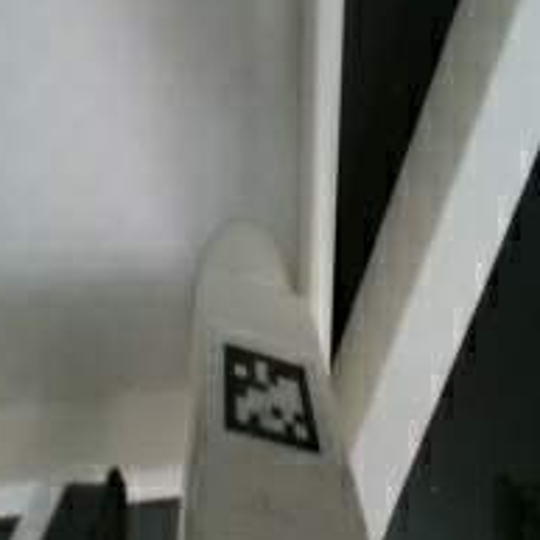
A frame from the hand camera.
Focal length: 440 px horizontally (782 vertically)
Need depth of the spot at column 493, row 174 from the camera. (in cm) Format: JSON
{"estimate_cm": 12.6}

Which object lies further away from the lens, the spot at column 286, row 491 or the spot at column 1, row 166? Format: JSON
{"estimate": "spot at column 1, row 166"}

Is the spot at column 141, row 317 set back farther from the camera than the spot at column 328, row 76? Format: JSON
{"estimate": true}

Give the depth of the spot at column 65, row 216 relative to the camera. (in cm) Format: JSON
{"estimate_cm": 14.2}

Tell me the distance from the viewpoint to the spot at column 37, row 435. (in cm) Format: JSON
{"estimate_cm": 15.0}

